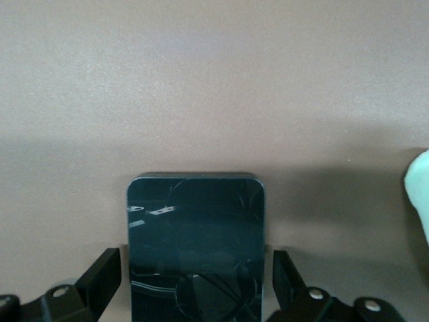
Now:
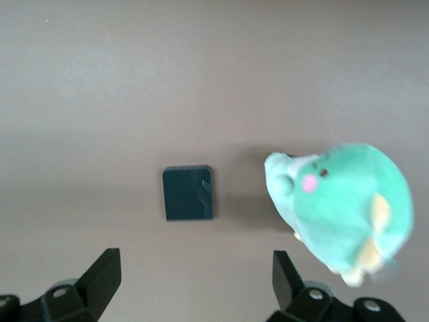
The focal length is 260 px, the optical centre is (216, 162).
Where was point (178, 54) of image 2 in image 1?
out of view
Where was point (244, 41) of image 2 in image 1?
out of view
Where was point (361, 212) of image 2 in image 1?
out of view
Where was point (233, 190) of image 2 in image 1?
[315, 247]
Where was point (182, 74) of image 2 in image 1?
out of view
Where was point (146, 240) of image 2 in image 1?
out of view
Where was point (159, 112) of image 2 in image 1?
[134, 27]
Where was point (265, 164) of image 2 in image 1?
[419, 182]
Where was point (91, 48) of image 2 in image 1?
out of view
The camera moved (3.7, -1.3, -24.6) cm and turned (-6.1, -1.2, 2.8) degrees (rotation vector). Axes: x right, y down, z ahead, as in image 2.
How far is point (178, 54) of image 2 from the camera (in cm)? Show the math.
Same point in image 1: out of view, so can't triangulate
Estimated depth: about 36.0 cm
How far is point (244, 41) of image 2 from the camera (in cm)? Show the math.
Same point in image 1: out of view, so can't triangulate
Estimated depth: about 35.6 cm
